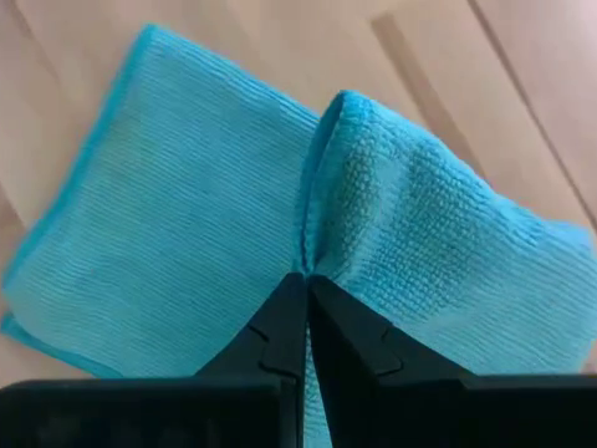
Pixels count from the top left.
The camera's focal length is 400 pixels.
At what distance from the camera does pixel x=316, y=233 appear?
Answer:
Around 116 mm.
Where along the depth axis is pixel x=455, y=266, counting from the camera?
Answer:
Around 135 mm.
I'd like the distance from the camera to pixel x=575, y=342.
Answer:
Around 161 mm.
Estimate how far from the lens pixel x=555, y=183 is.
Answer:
Around 186 mm.
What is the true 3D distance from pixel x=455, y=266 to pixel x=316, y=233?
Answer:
Around 51 mm.
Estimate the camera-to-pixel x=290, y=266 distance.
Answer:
Around 175 mm.
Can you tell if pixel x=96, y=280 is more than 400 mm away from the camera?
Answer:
Nope.
